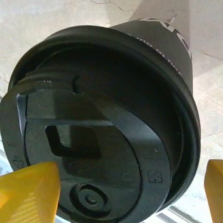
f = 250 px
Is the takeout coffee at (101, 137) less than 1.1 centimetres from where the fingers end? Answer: no
